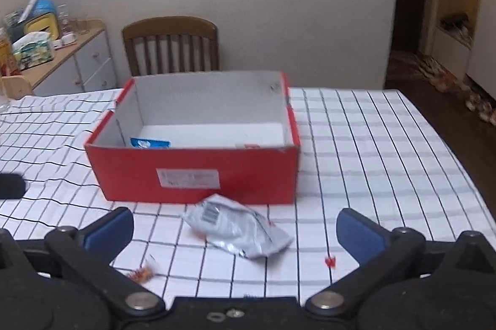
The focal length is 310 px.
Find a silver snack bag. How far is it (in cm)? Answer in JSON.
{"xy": [239, 227], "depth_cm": 37.0}
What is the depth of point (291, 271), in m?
0.340
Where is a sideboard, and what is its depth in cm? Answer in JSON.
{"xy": [75, 61], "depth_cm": 101.9}
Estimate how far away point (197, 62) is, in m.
1.303
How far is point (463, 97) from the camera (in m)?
2.046
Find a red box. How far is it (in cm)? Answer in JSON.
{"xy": [197, 177], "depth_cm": 39.6}
